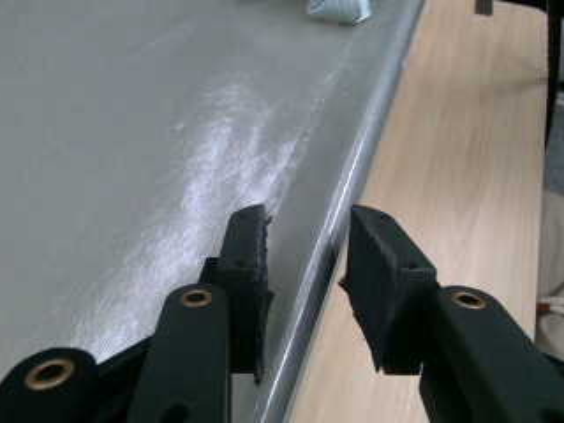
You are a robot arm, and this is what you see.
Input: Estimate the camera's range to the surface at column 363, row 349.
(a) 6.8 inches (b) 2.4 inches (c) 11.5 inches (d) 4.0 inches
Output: c
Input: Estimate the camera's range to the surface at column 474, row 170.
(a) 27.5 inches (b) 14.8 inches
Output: b
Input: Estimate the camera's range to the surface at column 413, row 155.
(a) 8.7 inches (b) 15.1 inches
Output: b
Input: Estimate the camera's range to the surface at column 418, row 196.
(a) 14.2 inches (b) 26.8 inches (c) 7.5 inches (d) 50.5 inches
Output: a
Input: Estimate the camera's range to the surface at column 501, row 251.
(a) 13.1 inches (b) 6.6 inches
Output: a
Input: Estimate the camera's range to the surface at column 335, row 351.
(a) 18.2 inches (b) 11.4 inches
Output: b
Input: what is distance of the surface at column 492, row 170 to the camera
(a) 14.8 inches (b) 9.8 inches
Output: a
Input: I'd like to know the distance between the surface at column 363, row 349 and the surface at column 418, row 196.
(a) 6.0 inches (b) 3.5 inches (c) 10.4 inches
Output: a
